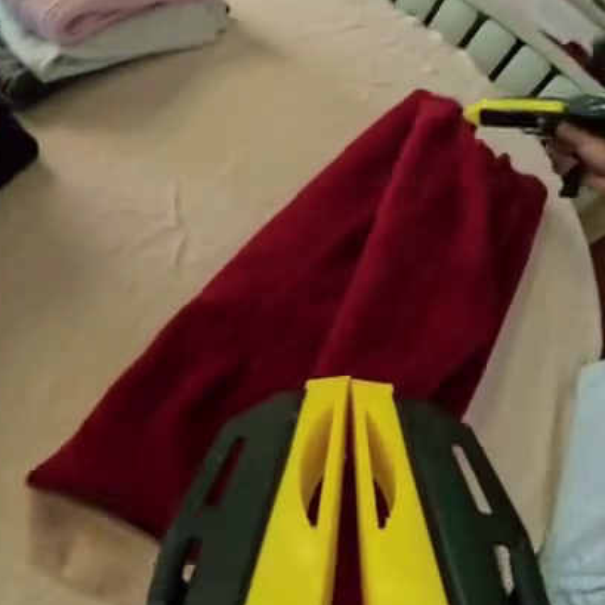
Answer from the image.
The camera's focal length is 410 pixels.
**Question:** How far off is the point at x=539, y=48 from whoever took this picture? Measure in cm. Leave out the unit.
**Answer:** 107.9

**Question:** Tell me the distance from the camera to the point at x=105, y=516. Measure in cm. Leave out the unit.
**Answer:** 24.5

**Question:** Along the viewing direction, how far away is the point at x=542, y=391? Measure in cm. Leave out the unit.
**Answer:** 43.0

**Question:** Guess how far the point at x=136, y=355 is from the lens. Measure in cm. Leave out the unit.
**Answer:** 32.4

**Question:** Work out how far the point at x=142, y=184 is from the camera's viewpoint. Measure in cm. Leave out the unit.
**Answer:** 41.0

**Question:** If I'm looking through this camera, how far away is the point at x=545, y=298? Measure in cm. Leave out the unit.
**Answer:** 50.6

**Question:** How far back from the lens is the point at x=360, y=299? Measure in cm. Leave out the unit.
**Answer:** 37.2

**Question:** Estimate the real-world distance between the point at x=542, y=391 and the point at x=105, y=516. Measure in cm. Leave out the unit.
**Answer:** 46.8

